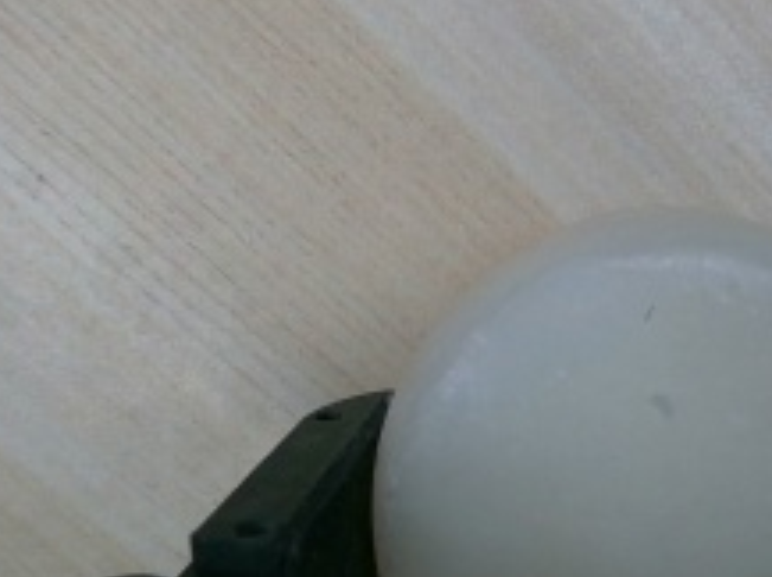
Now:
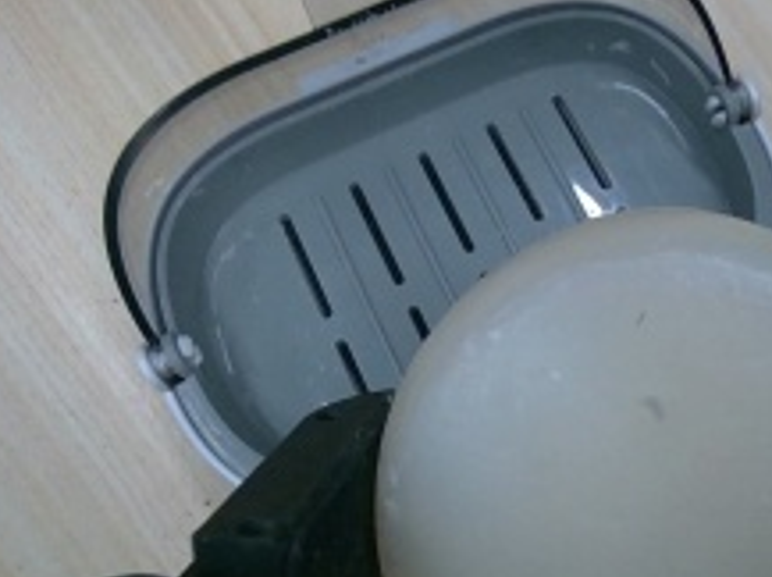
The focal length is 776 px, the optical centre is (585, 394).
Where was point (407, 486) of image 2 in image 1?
moved
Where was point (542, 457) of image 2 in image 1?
moved
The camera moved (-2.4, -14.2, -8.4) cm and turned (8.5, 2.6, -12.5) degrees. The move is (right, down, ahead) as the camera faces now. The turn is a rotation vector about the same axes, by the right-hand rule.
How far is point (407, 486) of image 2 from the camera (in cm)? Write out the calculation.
In image 1: it moved, so can't triangulate
Estimated depth ≈ 8.0 cm
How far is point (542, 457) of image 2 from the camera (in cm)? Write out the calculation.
In image 1: it moved, so can't triangulate
Estimated depth ≈ 7.6 cm
